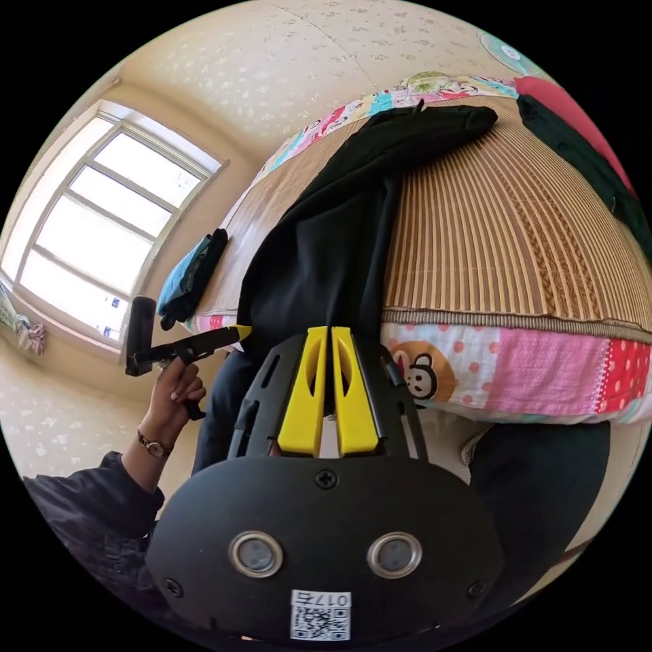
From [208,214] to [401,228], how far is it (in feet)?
5.323

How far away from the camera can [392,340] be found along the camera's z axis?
0.153 m

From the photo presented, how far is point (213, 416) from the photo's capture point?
0.280m

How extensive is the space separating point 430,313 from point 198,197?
1.775 meters

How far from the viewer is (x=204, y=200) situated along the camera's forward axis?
110.6 centimetres

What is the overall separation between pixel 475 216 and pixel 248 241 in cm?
52.7

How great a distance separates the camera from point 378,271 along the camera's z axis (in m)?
0.166

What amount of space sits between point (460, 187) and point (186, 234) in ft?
5.309

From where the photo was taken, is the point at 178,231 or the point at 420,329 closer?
the point at 420,329

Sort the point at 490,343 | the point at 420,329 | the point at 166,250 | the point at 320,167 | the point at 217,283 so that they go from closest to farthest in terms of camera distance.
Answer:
the point at 490,343 < the point at 420,329 < the point at 320,167 < the point at 217,283 < the point at 166,250

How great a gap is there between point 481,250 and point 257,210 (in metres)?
0.695

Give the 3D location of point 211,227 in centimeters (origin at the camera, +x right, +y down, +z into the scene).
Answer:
(-88.8, -83.0, 120.3)

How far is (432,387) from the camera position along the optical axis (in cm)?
13.6

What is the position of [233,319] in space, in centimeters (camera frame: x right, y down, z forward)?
(-17.3, -2.8, 33.7)

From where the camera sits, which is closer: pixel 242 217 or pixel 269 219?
pixel 269 219

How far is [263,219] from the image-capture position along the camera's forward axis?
48.3cm

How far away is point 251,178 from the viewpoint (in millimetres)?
1315

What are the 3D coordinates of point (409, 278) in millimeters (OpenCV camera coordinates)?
(76, -50, 158)

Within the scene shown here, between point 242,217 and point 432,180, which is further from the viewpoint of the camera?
point 242,217

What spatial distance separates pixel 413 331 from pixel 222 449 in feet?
1.058

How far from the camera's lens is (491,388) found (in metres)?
0.105

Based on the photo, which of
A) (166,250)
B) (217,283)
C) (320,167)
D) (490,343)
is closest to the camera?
(490,343)

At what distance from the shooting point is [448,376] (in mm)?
126
